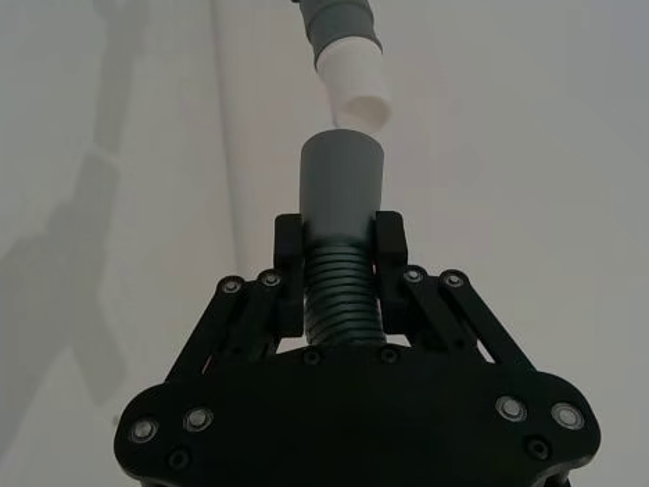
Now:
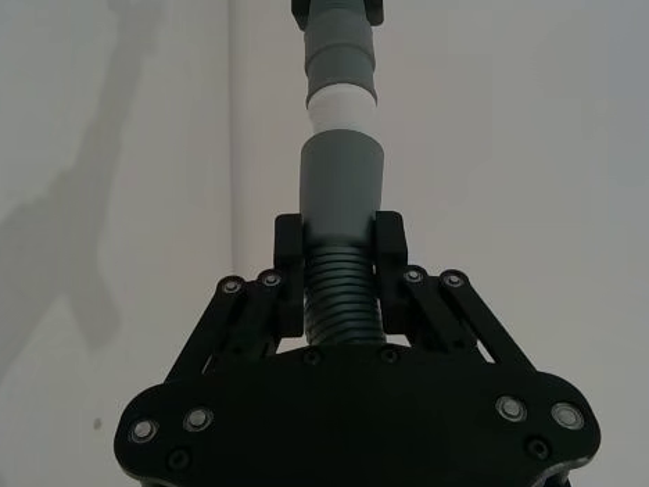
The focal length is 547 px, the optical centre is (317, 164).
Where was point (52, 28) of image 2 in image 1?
[45, 29]
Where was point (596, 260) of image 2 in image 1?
[594, 224]
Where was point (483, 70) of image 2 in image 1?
[464, 53]
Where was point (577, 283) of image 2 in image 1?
[578, 249]
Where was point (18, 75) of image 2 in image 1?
[17, 74]
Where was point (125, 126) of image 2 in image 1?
[123, 124]
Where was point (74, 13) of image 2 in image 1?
[65, 15]
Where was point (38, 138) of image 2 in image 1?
[40, 135]
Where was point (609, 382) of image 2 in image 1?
[619, 342]
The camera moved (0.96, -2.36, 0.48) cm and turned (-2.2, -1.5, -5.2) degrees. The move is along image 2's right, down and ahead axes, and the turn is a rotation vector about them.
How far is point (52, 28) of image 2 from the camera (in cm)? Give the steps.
Same point in image 1: (45, 29)
Lens distortion: small
Without the rotation = (45, 29) rotated by (2.2, 1.5, 5.2) degrees = (74, -15)
Shift in y = -15 − 28 = -43 px
Pixels from centre = -15 − 164 = -179 px
Depth = (focal length × move down − pixels from centre × move ahead) / shift = (547 × (-2.36) − (-179) × 0.48) / (-43) = (-1290.92 − (-85.92)) / (-43) = -1205 / (-43) = 28.0 cm
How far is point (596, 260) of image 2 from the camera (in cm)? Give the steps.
Same point in image 1: (594, 224)
Lens distortion: small
Without the rotation = (594, 224) rotated by (2.2, 1.5, 5.2) degrees = (605, 229)
Shift in y = 229 − 260 = -31 px
Pixels from centre = 229 − 164 = 65 px
Depth = (focal length × move down − pixels from centre × move ahead) / shift = (547 × (-2.36) − 65 × 0.48) / (-31) = (-1290.92 − 31.2) / (-31) = -1322.12 / (-31) = 42.6 cm
